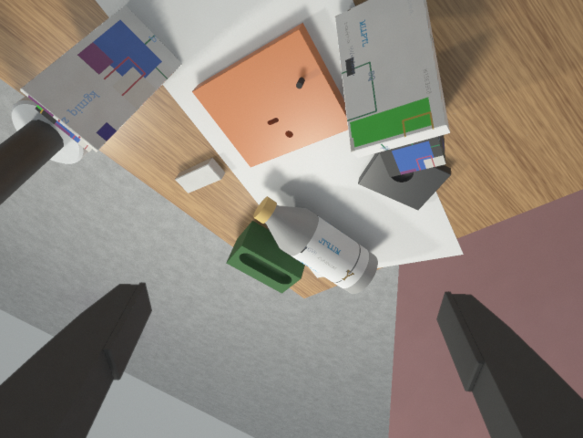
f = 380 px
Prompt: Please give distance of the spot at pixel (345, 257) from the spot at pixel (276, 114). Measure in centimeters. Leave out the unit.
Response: 18.7

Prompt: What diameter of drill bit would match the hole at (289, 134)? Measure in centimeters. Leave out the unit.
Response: 0.8

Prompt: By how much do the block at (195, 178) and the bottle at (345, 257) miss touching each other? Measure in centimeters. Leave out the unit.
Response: 5.4

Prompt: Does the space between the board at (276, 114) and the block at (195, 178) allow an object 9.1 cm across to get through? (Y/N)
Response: N

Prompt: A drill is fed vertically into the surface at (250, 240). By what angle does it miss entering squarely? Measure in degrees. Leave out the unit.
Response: 89

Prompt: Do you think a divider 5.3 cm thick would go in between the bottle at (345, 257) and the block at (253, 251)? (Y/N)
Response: N

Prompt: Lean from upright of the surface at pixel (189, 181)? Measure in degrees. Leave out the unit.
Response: 90

